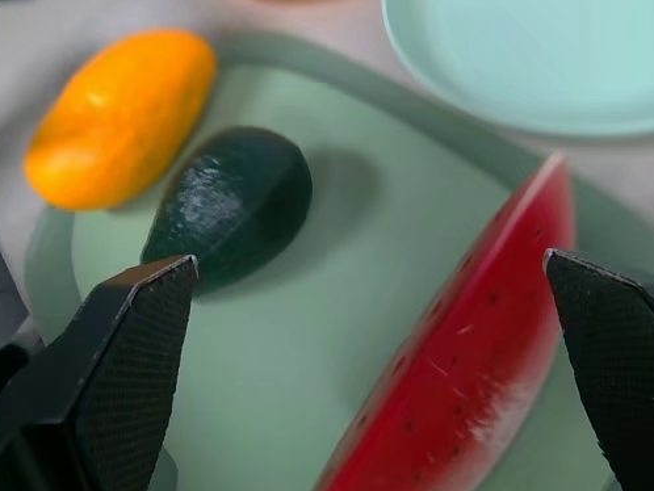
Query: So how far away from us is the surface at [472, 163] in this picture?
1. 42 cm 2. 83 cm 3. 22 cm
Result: 3
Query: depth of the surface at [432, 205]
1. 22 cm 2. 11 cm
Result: 1
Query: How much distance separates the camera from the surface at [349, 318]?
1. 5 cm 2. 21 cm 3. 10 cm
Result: 2
